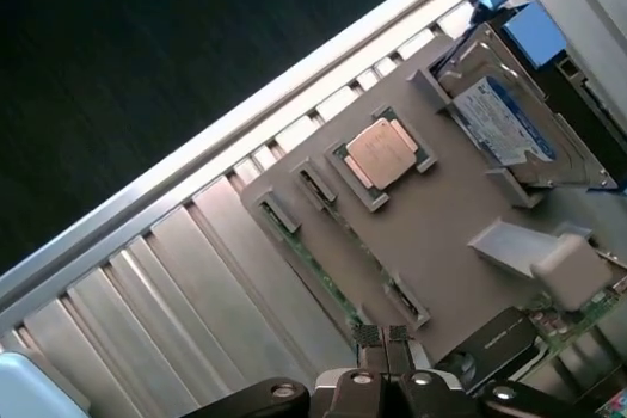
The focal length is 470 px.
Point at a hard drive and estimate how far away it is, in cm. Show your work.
Pixel: (526, 105)
Edges: (470, 28), (596, 189)
Size in the image = √((596 − 470)² + (189 − 28)²) = 204 px
Physical size ≈ 10.4 cm
Depth = focal length × physical size ÷ size in the image = 470 × 10.4 ÷ 204 = 24.0 cm
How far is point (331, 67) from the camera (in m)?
0.376
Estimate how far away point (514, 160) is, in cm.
31.1
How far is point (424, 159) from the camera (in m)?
0.354
